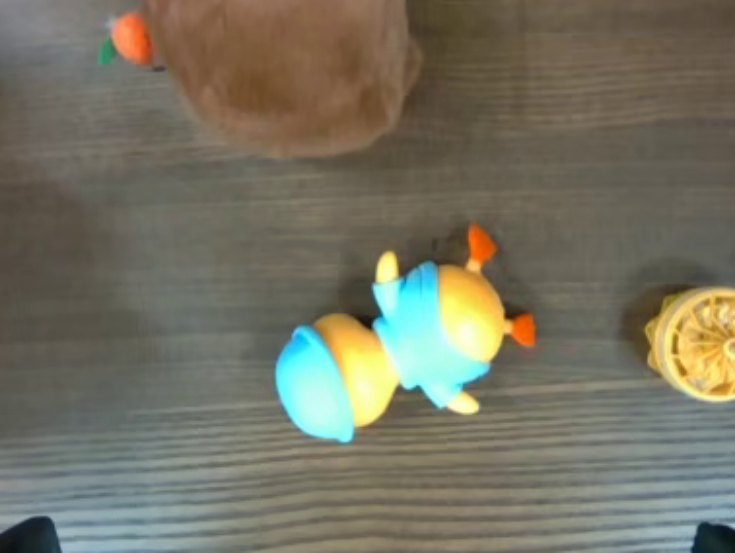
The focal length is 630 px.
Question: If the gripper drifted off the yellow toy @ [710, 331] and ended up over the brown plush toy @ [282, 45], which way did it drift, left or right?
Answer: left

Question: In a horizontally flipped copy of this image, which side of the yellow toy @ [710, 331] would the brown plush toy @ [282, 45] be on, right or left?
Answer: right

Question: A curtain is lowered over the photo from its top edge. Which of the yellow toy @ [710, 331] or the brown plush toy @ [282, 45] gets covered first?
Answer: the brown plush toy

